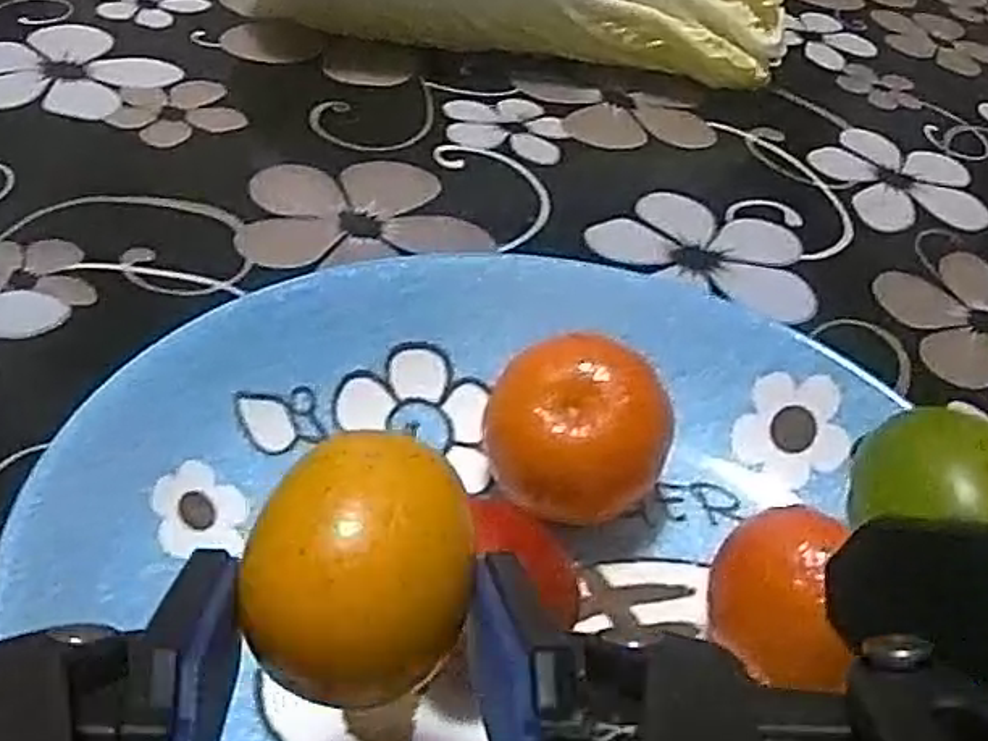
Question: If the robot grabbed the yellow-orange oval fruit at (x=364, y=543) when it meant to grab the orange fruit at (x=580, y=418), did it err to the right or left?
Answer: left

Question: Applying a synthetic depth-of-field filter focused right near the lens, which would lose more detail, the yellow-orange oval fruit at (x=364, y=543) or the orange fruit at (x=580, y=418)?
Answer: the orange fruit

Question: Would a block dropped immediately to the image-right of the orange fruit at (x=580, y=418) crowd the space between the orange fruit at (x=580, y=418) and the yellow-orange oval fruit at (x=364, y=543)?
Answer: no

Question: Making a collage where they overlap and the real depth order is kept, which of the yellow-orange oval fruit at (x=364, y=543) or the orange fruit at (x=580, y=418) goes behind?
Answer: the orange fruit

